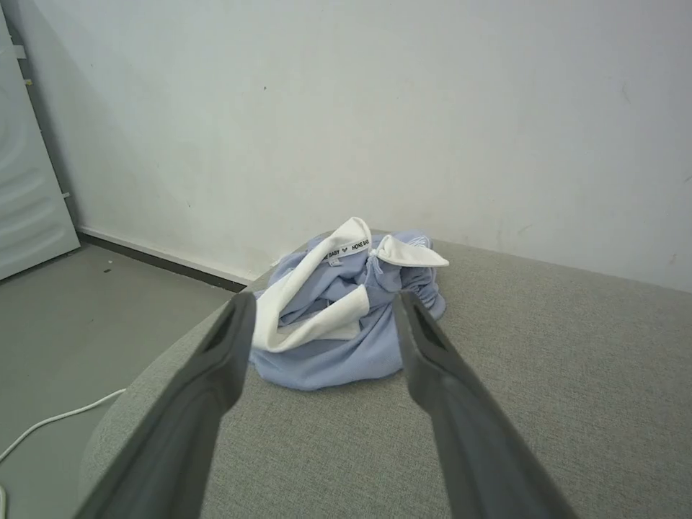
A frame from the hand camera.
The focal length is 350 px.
In this image, the depth of point (238, 484) is roughly 25.6 cm.
Of point (612, 308) and point (563, 246), the one nearer the lens is point (612, 308).
In this image, the depth of point (384, 23) is roughly 59.7 cm.
In this image, the depth of point (316, 171) is roughly 79.5 cm.
